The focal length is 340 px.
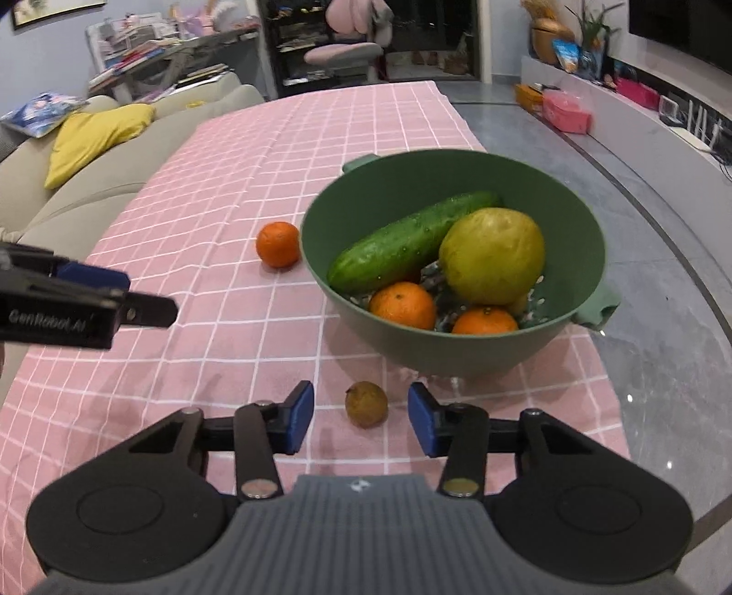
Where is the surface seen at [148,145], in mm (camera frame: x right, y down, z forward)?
(-612, -460, 769)

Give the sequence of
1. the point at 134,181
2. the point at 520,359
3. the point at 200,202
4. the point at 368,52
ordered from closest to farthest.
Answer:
the point at 520,359 → the point at 200,202 → the point at 134,181 → the point at 368,52

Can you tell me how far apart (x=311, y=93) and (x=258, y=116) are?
18.2 cm

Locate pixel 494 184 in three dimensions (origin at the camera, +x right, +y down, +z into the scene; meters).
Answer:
(0.114, -0.103, 0.262)

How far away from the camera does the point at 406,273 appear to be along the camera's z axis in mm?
233

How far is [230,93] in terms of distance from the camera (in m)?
1.18

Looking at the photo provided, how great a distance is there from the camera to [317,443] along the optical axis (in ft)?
0.64

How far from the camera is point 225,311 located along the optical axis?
290 mm

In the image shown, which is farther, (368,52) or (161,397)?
(368,52)

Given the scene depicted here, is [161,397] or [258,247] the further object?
[258,247]

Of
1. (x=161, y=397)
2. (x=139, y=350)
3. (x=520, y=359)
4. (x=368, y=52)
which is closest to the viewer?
(x=520, y=359)

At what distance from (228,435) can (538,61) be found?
2.67m

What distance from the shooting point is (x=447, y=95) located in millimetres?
2010

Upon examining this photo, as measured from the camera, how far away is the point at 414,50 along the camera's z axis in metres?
2.97

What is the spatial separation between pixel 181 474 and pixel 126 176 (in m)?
0.87

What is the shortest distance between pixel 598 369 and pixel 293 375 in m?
0.22

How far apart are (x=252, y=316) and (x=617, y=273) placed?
97.2cm

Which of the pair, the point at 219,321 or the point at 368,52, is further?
the point at 368,52

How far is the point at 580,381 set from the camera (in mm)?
195

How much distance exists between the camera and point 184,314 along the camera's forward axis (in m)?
0.29

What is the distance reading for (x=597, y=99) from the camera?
1.24 metres

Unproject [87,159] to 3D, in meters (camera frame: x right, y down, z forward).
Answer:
(-0.959, -0.513, 0.827)

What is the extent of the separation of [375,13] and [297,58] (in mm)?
891
